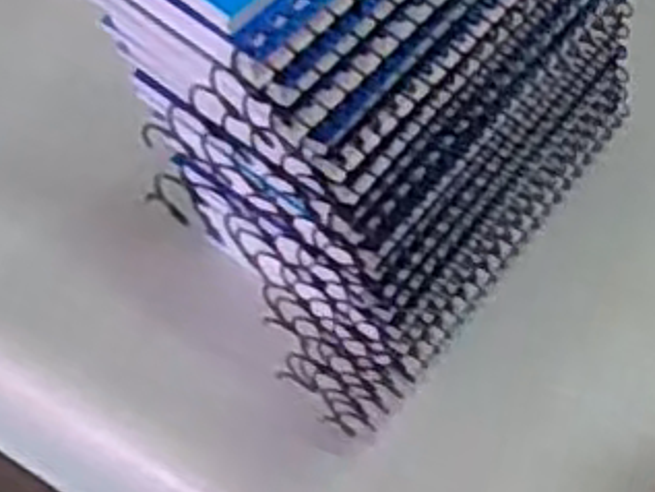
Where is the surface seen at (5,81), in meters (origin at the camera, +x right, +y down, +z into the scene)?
(-0.116, -0.060, 0.475)

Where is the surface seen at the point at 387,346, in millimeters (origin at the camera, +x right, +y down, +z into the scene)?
(18, 30, 389)

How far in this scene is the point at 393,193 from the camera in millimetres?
343

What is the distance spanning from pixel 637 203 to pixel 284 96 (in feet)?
0.594

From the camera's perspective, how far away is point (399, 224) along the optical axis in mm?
355

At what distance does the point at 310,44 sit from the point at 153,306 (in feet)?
0.555

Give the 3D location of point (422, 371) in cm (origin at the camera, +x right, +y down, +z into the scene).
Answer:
(3.0, 3.9, 41.0)

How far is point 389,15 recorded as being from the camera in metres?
0.299

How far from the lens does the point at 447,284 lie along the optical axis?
399mm

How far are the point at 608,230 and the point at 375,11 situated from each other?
0.535ft

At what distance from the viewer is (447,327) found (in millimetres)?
413

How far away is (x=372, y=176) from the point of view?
0.329m

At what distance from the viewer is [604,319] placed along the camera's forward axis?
0.415 meters

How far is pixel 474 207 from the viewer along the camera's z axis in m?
0.386

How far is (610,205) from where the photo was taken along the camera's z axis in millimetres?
427
